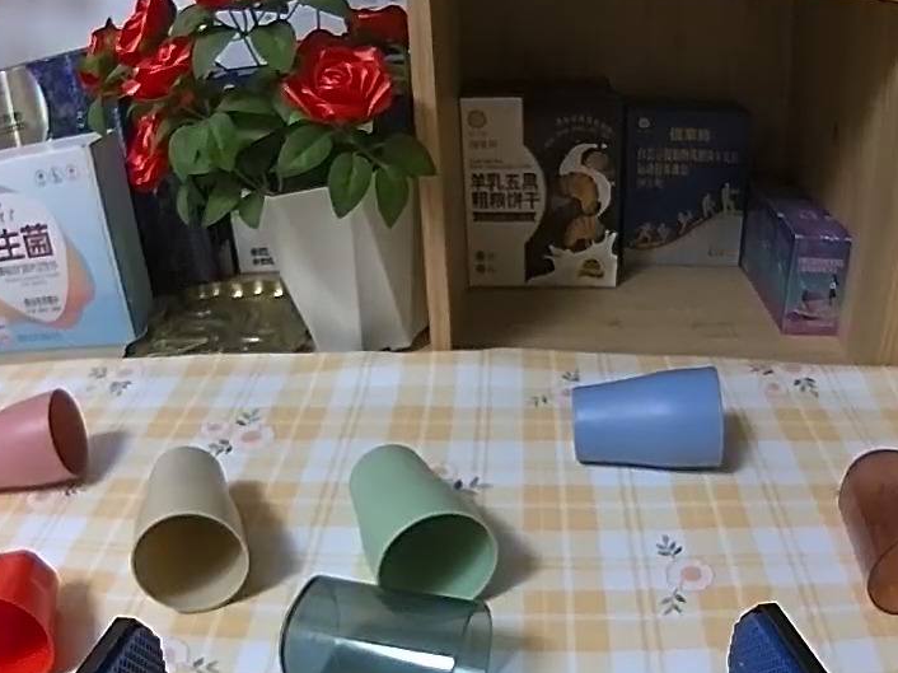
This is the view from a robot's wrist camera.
Query: If the red cup at (4, 631) drifted to the right in the image and the blue cup at (660, 419) didn't move, would the two get closer horizontally?
a: yes
b: no
Result: a
Query: If the image were displayed upside down on a monitor, which of the blue cup at (660, 419) or the red cup at (4, 631) would a viewer see further down the screen?
a: the red cup
b: the blue cup
Result: b
Query: After turning the printed photo 180 degrees, which side of the beige cup at (187, 556) is the blue cup at (660, 419) on, right or left?
a: right
b: left
Result: b
Query: From the camera's view, does putting your hand on the right side of the beige cup at (187, 556) and pushing move the beige cup at (187, 556) toward the red cup at (4, 631)?
a: yes
b: no
Result: a
Query: If this image were a map with north pointing up, which of the teal cup at (406, 659) or the green cup at (449, 545) would lie further north?
a: the teal cup
b: the green cup
Result: b
